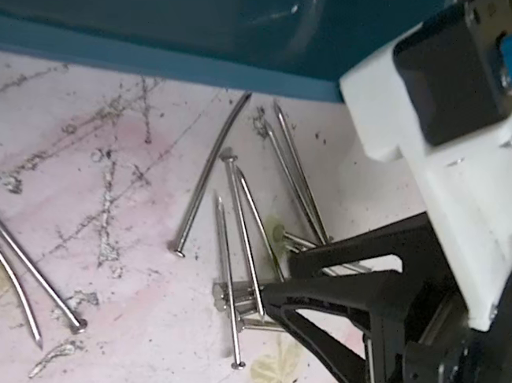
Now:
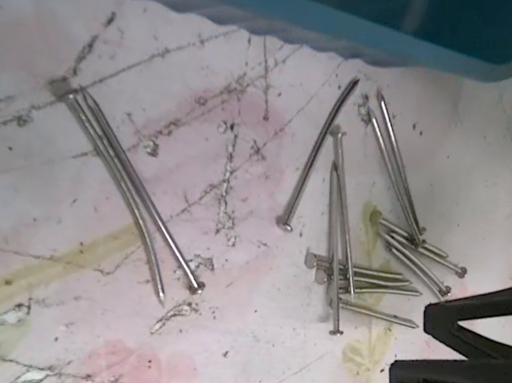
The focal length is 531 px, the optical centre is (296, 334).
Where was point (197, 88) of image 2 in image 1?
[63, 116]
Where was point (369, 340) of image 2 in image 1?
[279, 354]
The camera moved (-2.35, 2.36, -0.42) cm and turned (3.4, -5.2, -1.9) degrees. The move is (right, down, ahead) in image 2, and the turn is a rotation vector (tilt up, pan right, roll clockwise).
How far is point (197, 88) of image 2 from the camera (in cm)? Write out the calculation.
Same point in image 1: (63, 116)
Lens distortion: small, but non-square pixels can throw off triangulation
Depth by eye: about 19.3 cm
